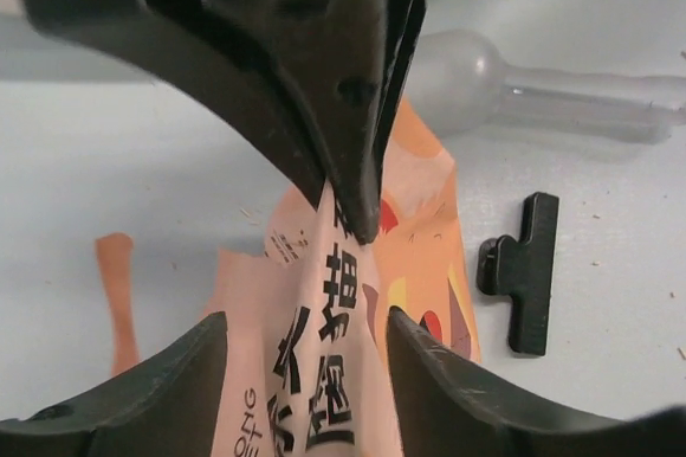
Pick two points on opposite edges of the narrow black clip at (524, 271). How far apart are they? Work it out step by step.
True size ~ 4.4 cm
Opposite edges: (478, 268), (551, 274)
Apparent size = sqrt((551 - 478)**2 + (274 - 268)**2) = 73 px
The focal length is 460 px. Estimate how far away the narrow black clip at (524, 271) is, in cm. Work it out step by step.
Distance = focal length * true size / apparent size = 460 * 4.4 / 73 = 27.7 cm
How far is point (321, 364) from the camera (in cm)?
13.6
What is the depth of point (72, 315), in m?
0.327
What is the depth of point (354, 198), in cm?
13.7
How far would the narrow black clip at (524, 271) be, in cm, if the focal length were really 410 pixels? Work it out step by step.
Distance = focal length * true size / apparent size = 410 * 4.4 / 73 = 24.7 cm
